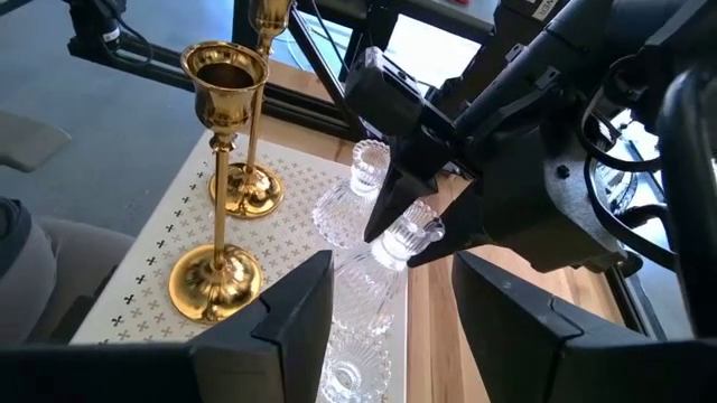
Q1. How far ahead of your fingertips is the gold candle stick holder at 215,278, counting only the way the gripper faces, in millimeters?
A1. 134 mm

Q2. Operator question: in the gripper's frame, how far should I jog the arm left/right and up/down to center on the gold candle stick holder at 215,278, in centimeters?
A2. Left: 12.1 cm, then down: 9.0 cm

